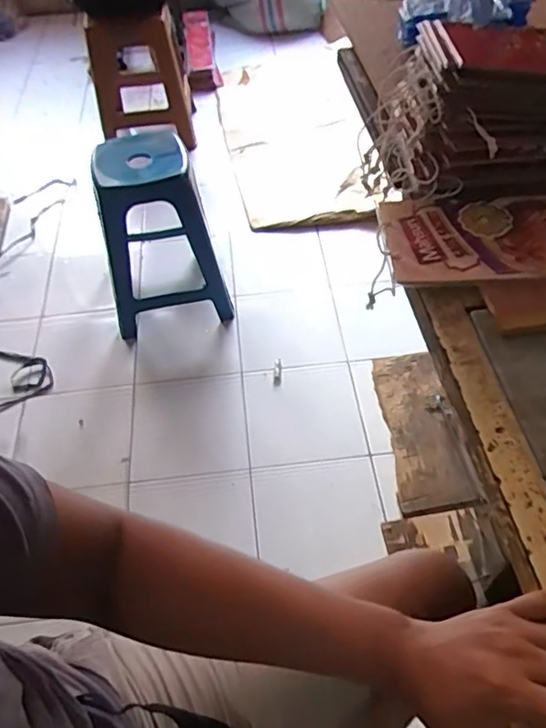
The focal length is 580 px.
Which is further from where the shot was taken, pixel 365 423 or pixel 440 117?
pixel 365 423

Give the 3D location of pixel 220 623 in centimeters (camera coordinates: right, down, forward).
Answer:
(-4.1, 20.2, 44.8)

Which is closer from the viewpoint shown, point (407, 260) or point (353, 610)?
point (353, 610)

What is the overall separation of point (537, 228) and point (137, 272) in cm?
177.1

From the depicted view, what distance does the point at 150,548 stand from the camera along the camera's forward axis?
0.455 meters

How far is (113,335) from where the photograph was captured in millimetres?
1812

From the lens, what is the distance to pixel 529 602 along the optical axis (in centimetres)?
36.8

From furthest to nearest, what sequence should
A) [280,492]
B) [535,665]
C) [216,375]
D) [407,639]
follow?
[216,375], [280,492], [407,639], [535,665]

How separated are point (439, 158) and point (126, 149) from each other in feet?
3.676

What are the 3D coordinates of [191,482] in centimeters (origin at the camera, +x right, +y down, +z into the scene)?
(-20.8, 30.1, 146.0)

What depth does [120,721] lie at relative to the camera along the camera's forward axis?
0.450 m

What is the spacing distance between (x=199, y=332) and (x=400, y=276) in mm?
1306

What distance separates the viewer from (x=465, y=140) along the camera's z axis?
0.577 meters

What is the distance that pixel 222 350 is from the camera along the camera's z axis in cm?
172.7

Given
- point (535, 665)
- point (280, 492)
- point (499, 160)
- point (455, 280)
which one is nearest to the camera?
point (535, 665)

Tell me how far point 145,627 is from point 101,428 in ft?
3.907

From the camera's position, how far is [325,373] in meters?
1.651

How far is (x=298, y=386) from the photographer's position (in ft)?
5.356

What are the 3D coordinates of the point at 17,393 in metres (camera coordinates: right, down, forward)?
(-0.730, 0.086, 1.646)

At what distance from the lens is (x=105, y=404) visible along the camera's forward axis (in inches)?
64.39

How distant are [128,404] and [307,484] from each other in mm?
565

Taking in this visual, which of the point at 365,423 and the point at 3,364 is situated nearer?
the point at 365,423

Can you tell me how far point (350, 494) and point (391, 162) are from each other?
2.950 ft
